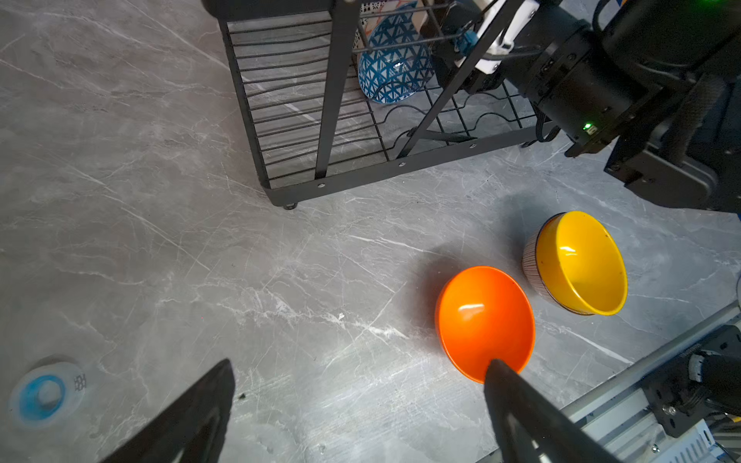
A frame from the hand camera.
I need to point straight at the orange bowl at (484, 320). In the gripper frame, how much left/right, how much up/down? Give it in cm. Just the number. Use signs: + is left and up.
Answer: -14.7, -14.7
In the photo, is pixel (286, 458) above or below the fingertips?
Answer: Below
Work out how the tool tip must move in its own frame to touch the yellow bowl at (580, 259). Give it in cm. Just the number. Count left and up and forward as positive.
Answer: -27.9, -9.6, +21.6
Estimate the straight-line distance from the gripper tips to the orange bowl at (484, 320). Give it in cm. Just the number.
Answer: 26.8
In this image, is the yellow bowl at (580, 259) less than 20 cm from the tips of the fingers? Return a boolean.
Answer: False
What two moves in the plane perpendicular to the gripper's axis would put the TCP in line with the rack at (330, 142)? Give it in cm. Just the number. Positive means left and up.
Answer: +2.6, +5.1
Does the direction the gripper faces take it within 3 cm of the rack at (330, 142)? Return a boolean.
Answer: False
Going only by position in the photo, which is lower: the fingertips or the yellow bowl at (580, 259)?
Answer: The fingertips
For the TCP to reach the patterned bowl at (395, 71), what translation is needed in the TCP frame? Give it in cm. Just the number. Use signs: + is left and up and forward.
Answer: -4.5, +10.6, +35.2
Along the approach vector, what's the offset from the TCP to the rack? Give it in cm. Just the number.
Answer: 15.2
